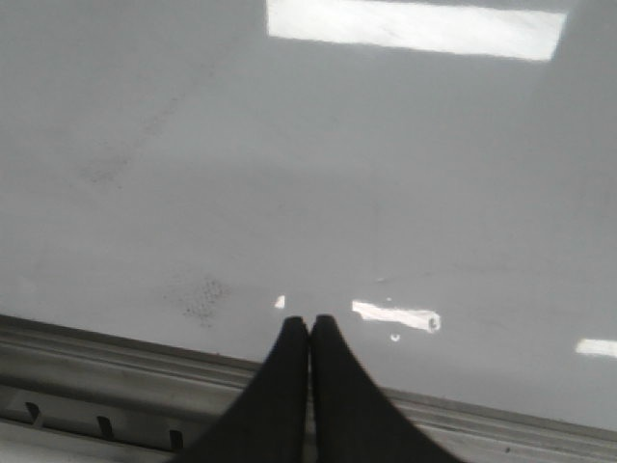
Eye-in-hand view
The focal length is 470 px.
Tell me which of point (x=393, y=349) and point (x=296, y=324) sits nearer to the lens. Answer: point (x=296, y=324)
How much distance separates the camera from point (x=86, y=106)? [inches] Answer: 6.4 inches
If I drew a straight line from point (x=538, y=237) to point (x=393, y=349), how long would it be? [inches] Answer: 2.3 inches
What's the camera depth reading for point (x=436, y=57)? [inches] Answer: 6.2 inches
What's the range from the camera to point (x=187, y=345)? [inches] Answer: 6.0 inches
